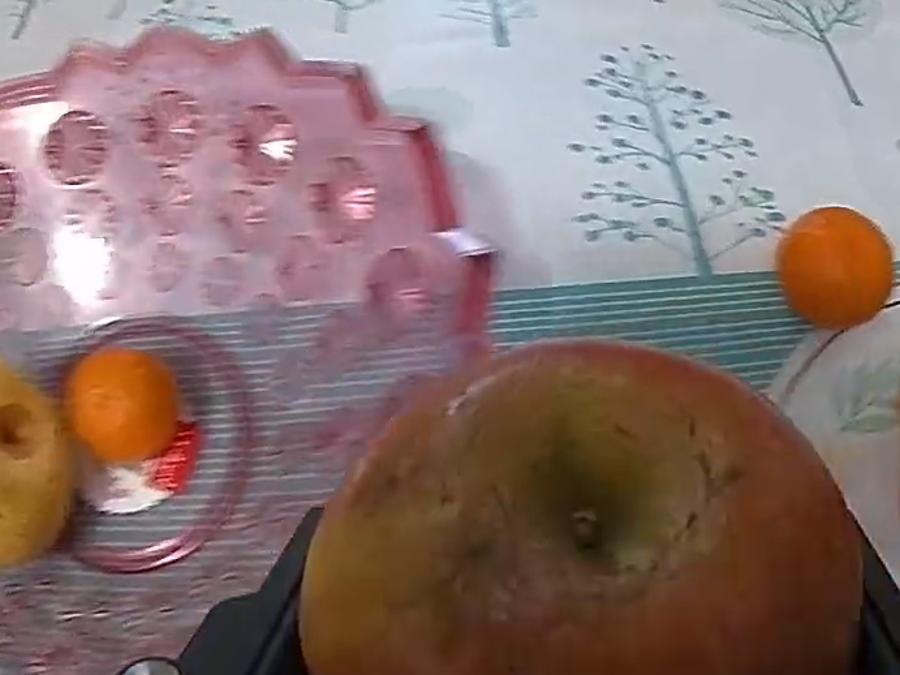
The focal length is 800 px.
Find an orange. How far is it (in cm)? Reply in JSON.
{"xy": [830, 256], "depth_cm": 27.3}
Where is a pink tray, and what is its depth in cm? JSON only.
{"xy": [229, 209], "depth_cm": 27.6}
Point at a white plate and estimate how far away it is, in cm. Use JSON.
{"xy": [844, 385], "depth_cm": 28.5}
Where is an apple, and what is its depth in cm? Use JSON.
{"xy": [584, 597], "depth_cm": 6.8}
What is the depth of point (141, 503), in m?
0.244
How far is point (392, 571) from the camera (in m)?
0.073
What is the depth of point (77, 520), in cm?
24.0
